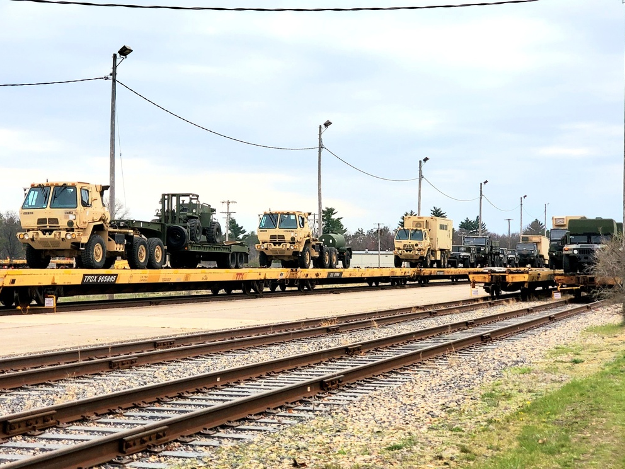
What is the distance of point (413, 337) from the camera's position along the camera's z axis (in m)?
16.4

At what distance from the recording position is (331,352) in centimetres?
1323

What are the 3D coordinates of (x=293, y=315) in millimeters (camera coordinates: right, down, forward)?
(-554, 2335, 22922)

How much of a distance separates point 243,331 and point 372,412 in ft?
26.7

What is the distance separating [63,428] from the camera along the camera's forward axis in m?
7.66

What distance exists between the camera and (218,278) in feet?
89.6

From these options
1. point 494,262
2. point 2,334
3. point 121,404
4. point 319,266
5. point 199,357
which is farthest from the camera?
point 494,262

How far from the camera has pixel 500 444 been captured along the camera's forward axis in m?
7.07

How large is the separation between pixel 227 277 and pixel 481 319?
10306 millimetres

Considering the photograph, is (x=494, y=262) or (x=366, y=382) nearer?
(x=366, y=382)

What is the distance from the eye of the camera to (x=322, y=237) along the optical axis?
41062 mm

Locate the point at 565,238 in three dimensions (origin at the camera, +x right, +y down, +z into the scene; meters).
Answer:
(10.16, 0.17, 31.91)

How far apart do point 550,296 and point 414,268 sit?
31.8ft

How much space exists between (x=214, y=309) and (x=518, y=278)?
11.9 m

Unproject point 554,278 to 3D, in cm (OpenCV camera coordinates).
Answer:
(948, 174, 3118)

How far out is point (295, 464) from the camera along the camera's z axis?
646cm

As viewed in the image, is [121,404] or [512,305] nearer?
[121,404]

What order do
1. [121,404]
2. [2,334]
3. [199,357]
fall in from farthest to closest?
[2,334]
[199,357]
[121,404]

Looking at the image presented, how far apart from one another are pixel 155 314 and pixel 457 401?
14235 mm

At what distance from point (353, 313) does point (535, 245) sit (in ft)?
134

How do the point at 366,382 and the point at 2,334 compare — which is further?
the point at 2,334

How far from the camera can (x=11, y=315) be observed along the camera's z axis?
20.7 m

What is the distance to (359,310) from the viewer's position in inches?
983
